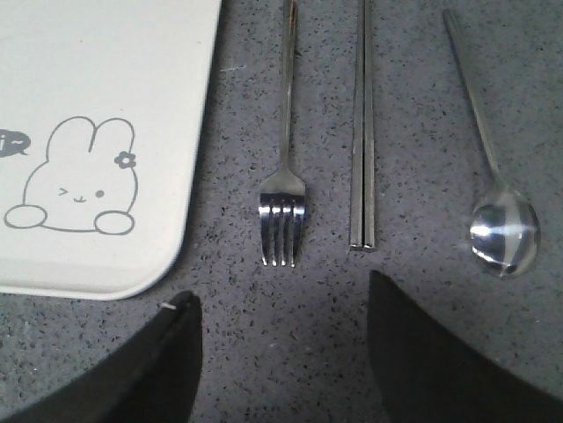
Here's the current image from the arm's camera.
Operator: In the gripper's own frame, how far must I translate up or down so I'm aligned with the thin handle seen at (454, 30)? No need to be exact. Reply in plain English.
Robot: The gripper's vertical error to the thin handle seen at (454, 30), expressed in its own frame, is 8 cm up.
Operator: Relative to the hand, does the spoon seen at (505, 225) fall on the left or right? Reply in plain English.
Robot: The side of the gripper that the spoon seen at (505, 225) is on is the right.
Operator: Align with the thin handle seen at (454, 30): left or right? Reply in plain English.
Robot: Compared with the jaws, the thin handle seen at (454, 30) is off to the right.
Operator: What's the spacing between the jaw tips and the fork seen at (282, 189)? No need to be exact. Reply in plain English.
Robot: Distance from the claw tips to the fork seen at (282, 189) is estimated at 12 cm.
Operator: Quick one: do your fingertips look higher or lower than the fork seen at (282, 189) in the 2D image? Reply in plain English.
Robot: In the 2D image, the fingertips appear lower than the fork seen at (282, 189).
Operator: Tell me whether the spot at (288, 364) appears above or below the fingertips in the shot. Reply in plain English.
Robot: The spot at (288, 364) appears below the fingertips in the shot.
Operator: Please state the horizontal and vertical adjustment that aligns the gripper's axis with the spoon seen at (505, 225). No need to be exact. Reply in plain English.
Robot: Aligning the claw with the spoon seen at (505, 225) in the end effector's frame takes 12 cm right and 2 cm down.
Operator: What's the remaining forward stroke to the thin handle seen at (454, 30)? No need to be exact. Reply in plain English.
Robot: To be level with the thin handle seen at (454, 30), the gripper must still advance 21 cm.
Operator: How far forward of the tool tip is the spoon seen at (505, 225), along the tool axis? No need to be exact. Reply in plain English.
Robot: In the gripper's forward direction, the gap from the tips to the spoon seen at (505, 225) measures 12 cm.
